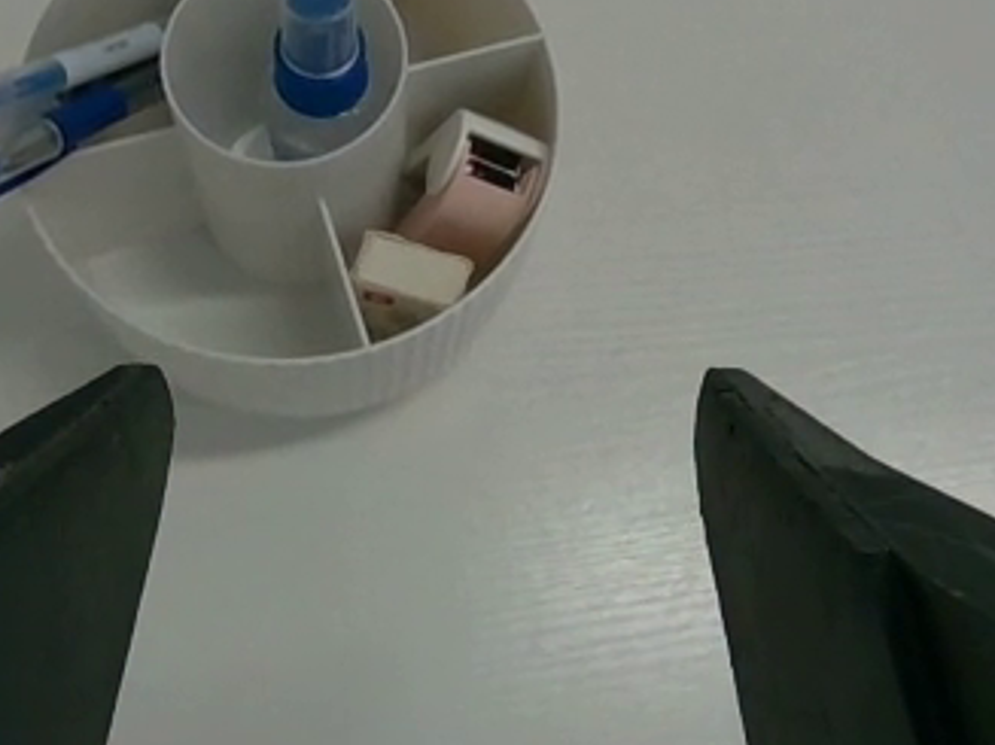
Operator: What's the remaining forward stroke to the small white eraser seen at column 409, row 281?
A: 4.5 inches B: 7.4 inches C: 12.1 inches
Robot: A
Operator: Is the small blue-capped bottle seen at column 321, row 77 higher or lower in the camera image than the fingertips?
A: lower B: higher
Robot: B
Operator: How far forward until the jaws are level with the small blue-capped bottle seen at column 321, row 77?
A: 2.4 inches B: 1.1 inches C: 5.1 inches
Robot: C
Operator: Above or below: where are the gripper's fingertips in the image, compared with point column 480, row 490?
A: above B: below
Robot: A
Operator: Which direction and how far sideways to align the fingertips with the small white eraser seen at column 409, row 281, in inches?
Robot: left by 0.5 inches
